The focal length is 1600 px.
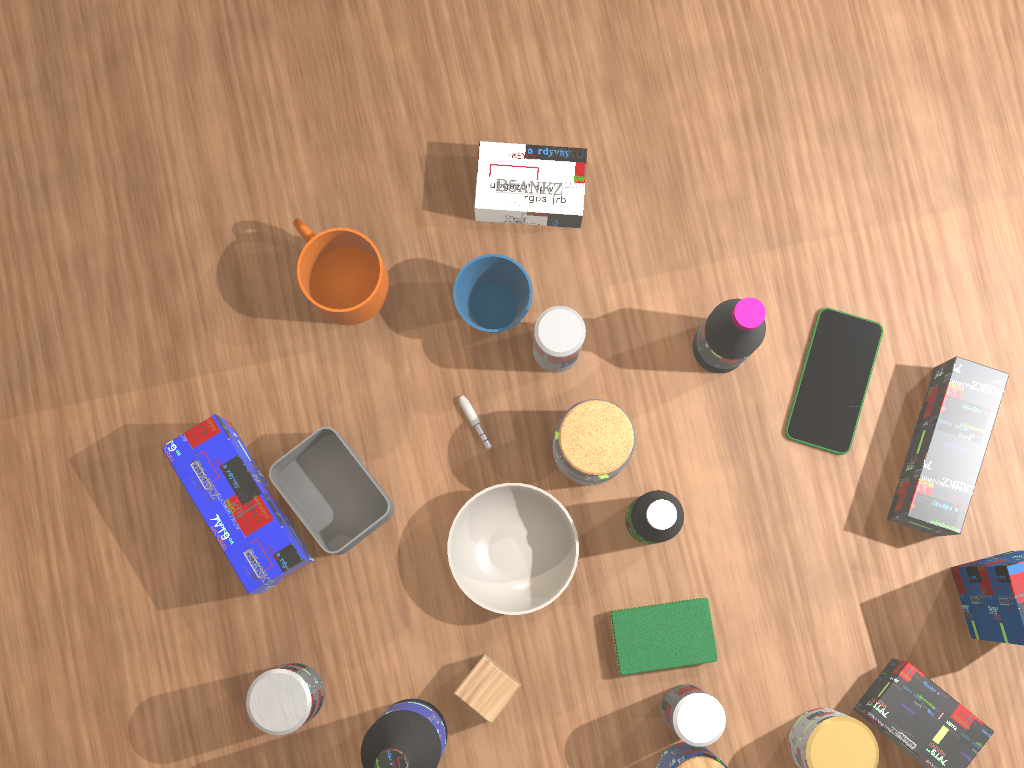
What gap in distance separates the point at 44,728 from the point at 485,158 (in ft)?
2.55

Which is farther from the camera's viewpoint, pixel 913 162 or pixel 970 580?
pixel 913 162

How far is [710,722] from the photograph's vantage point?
1590 millimetres

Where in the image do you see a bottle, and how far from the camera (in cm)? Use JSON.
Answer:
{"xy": [654, 517], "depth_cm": 160.2}

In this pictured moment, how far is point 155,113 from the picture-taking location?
180.4 cm

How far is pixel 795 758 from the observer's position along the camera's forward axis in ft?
5.54

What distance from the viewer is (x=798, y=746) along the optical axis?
5.431ft

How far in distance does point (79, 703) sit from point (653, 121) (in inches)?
35.42

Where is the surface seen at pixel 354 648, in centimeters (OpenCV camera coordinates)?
(-17.1, 28.7, 173.2)

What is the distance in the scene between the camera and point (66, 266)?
178.3cm

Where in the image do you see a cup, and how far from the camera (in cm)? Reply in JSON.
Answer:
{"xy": [492, 293], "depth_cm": 177.4}

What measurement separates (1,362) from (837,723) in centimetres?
97.9

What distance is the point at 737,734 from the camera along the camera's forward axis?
5.643 ft

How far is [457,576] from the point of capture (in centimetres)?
168.8

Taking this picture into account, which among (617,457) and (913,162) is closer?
(617,457)

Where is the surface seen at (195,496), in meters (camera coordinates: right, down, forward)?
(-0.328, 0.117, 1.657)

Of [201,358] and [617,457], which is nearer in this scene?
[617,457]

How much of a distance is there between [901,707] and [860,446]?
0.940 ft

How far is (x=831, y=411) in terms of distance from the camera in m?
1.75
